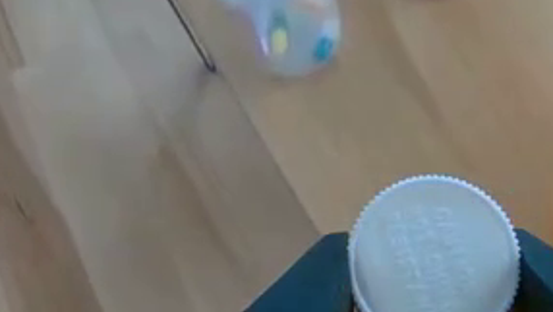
Please identify which of the ribbed white cap seen at 434,262 and the point at 33,26 is nearest the camera. Answer in a sentence.
=> Comparing the ribbed white cap seen at 434,262 with the point at 33,26, the nearer to the camera is the ribbed white cap seen at 434,262.
Give the depth of the point at 45,97 relative to the camera. Use millimeters. Answer in a sentence.
=> The distance between the lens and the point at 45,97 is 416 millimeters.
the depth at the point at 76,219? Use millimeters. Answer in a sentence.
=> Looking through the camera, the point at 76,219 is about 373 millimeters away.
Of the point at 410,237 and the point at 298,218, which is a longer way from the camera? Answer in a sentence.
=> Of the pair the point at 410,237 and the point at 298,218, the one farther out is the point at 298,218.
Compare the depth of the point at 190,51 and the point at 484,134. Which is farther? Answer in a sentence.
=> For the point at 190,51 versus the point at 484,134, the deeper object is the point at 190,51.
